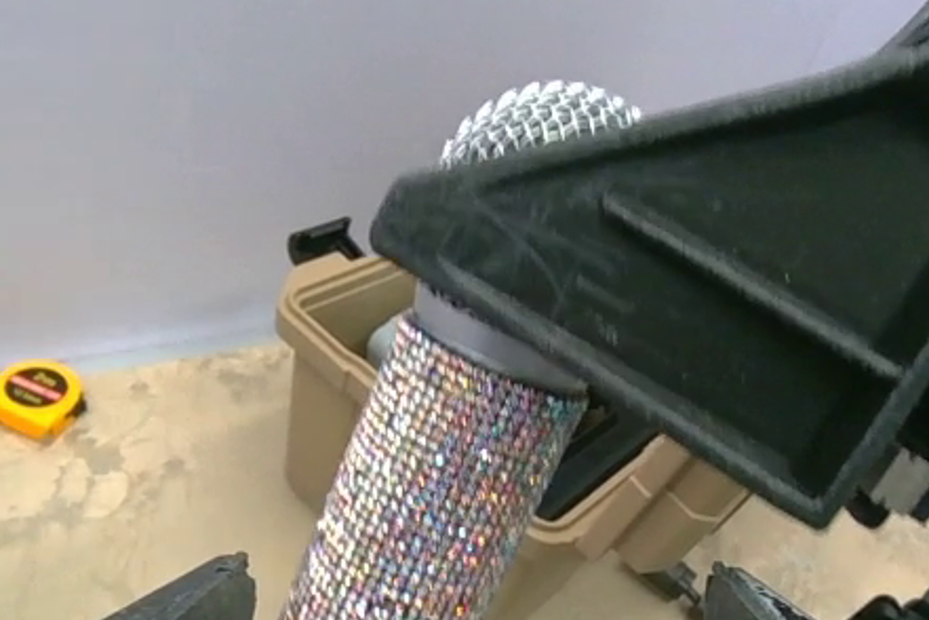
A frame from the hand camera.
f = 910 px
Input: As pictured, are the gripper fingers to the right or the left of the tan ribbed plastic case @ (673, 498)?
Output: Left
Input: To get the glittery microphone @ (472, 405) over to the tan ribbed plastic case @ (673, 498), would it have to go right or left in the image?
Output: Right
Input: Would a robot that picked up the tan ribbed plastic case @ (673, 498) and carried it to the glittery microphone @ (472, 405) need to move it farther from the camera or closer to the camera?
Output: Closer
